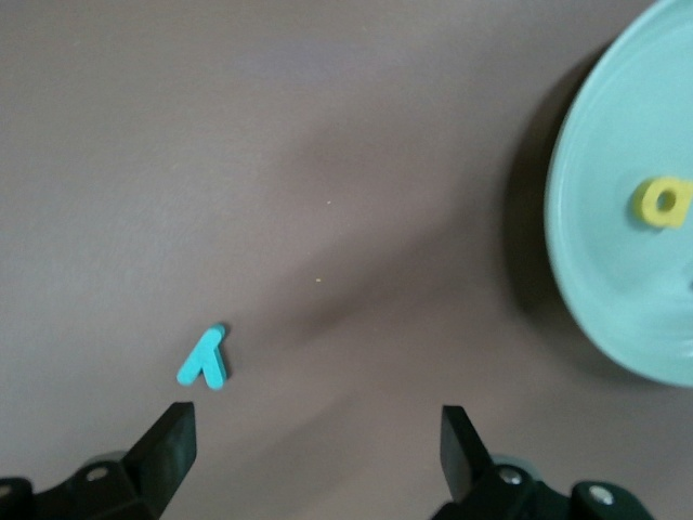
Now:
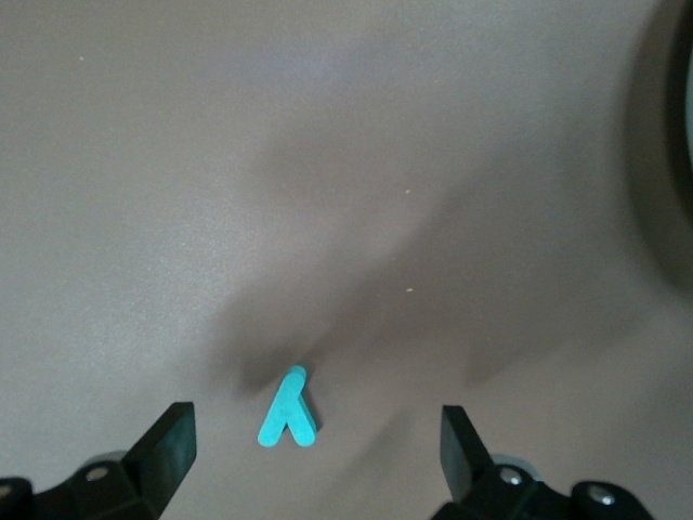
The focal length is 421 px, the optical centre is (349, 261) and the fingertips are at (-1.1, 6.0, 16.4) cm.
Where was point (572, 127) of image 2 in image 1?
[468, 173]
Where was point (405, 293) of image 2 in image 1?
[314, 282]
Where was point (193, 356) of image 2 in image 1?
[133, 304]
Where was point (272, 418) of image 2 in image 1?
[191, 362]
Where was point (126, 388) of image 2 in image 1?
[73, 320]
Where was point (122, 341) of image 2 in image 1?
[77, 280]
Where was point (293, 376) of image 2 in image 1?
[214, 331]
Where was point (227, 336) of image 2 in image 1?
[166, 291]
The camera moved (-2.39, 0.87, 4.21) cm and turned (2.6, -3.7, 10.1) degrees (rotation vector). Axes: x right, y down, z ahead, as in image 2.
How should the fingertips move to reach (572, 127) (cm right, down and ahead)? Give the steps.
Same point in image 1: (468, 173)
Lens distortion: small
With the camera's turn undone = (468, 173) rotated by (-2.6, 3.7, -10.1) degrees = (481, 169)
Disparity in x = 481 - 572 = -91 px
Pixels from centre = 481 - 349 = 132 px
Depth = (focal length * move right - pixels from centre * move ahead) / disparity = (421 * (-2.39) - 132 * 4.21) / (-91) = (-1006.19 - 555.72) / (-91) = -1561.91 / (-91) = 17.2 cm
Right of the camera: about 9.2 cm
Down from the camera: about -5.6 cm
From the fingertips = (right, down, depth) - fingertips = (9.2, -5.6, 17.2) - (-1.1, 6.0, 16.4) = (10.3, -11.6, 0.8) cm
Is that point where the fingertips would close? no
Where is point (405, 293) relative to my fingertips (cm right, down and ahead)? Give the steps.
Same point in image 1: (314, 282)
Lens distortion: small
With the camera's turn undone = (314, 282) rotated by (-2.6, 3.7, -10.1) degrees = (347, 304)
Disparity in x = 347 - 405 = -58 px
Pixels from centre = 347 - 349 = -2 px
Depth = (focal length * move right - pixels from centre * move ahead) / disparity = (421 * (-2.39) - (-2) * 4.21) / (-58) = (-1006.19 - (-8.42)) / (-58) = -997.77 / (-58) = 17.2 cm
Right of the camera = (x - centre x) * depth / focal length = (405 - 349) * 17.2 / 421 = 2.3 cm
Down from the camera = (y - centre y) * depth / focal length = (293 - 261) * 17.2 / 421 = 1.3 cm
From the fingertips = (right, down, depth) - fingertips = (2.3, 1.3, 17.2) - (-1.1, 6.0, 16.4) = (3.4, -4.7, 0.8) cm
Is that point where the fingertips would close? no
